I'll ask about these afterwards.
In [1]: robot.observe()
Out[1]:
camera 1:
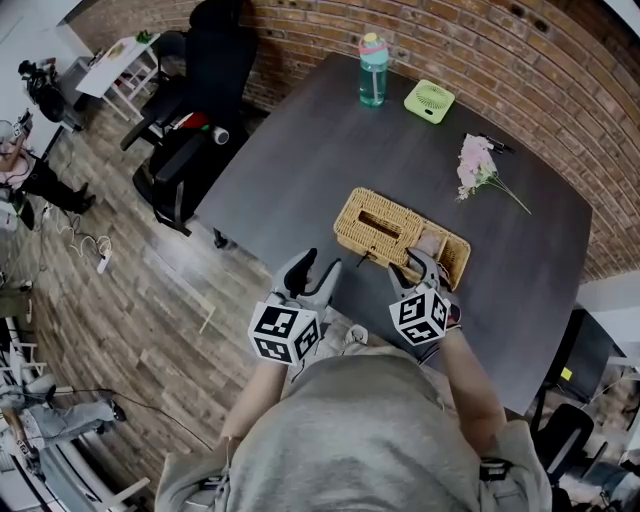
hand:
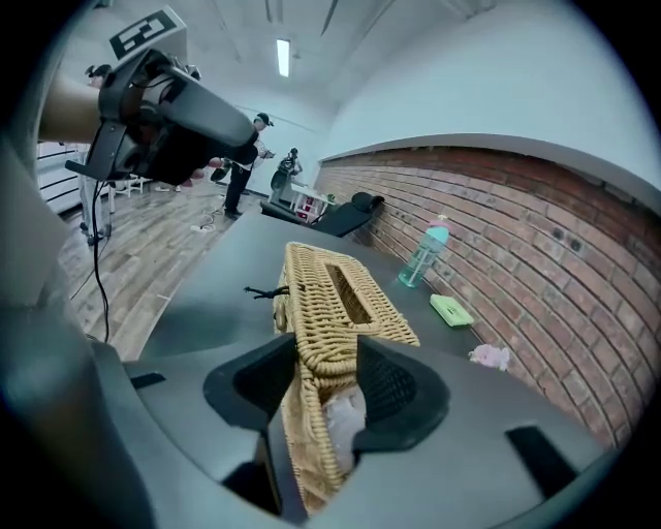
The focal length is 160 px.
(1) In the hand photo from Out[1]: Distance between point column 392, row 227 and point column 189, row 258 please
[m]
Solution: 1.740 metres
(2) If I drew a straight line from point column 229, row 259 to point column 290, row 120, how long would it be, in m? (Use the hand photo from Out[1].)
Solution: 4.744 metres
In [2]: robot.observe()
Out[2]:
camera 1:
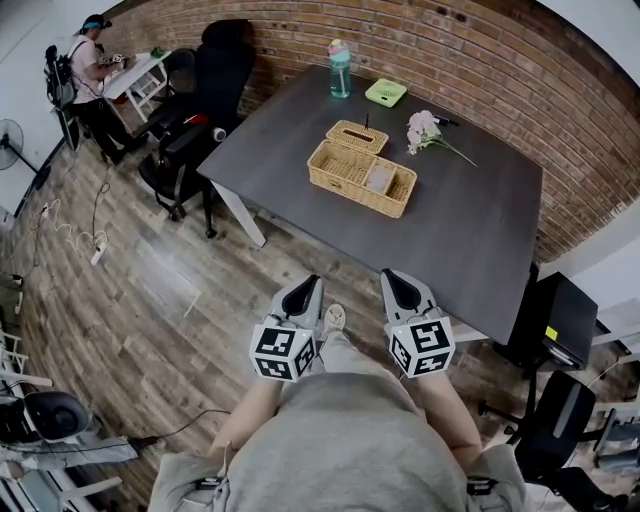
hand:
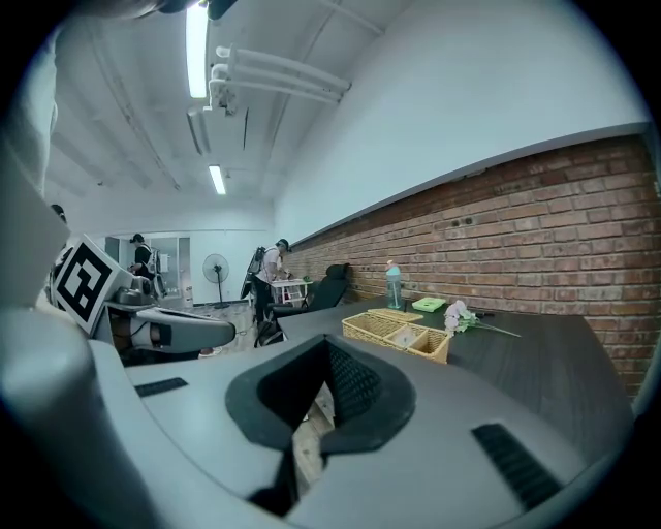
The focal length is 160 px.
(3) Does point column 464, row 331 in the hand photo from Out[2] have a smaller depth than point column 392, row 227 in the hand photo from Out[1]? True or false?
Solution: true
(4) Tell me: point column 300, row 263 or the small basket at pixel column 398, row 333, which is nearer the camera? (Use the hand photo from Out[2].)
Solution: the small basket at pixel column 398, row 333
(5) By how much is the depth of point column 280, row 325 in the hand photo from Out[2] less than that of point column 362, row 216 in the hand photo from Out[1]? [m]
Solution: 0.301 metres
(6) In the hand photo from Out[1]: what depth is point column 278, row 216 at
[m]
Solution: 0.827 metres
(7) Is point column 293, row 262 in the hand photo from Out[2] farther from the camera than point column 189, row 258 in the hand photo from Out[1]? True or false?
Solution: true
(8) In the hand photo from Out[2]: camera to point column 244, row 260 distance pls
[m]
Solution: 4.345 metres
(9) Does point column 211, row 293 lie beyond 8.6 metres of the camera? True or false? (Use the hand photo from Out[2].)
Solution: false
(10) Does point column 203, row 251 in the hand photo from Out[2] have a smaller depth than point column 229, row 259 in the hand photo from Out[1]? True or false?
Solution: false
